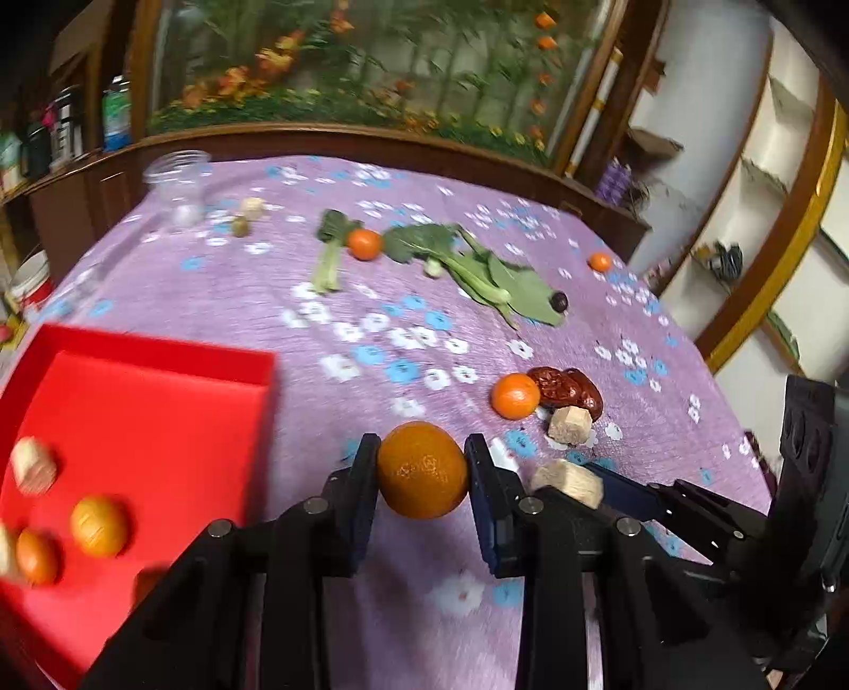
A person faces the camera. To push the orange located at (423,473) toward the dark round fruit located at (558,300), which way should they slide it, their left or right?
Left.
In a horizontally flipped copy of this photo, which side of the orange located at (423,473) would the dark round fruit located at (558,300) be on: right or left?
Left.
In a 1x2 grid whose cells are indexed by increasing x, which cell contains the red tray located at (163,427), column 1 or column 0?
Column 0.
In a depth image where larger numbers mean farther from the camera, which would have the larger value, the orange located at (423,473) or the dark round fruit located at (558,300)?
The dark round fruit.
